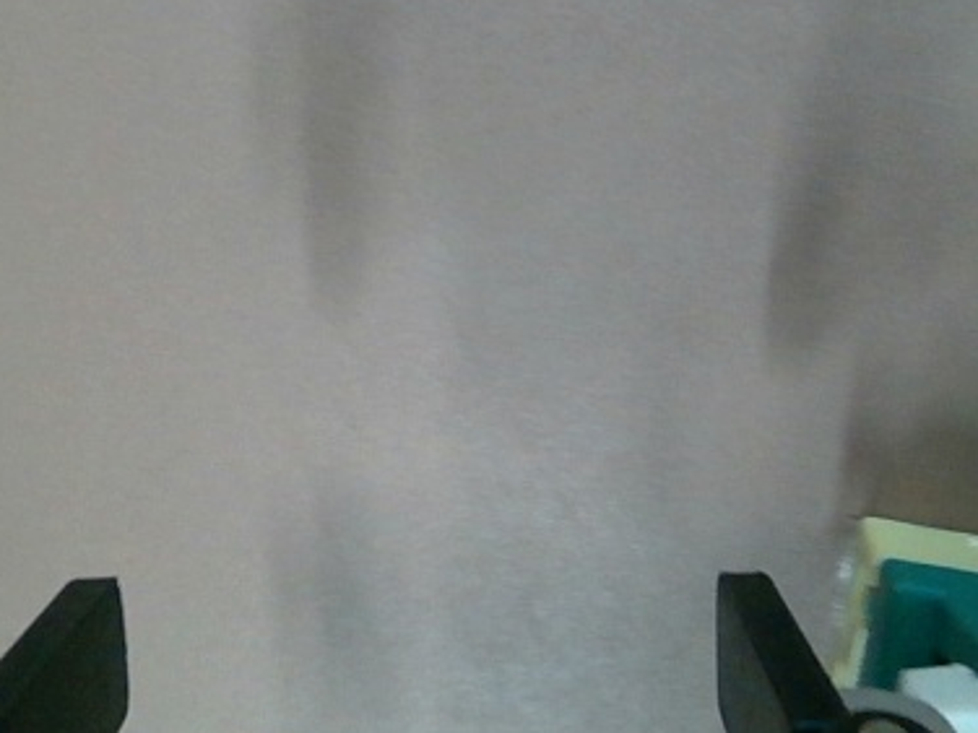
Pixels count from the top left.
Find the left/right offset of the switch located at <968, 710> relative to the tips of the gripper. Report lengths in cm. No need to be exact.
right by 8 cm

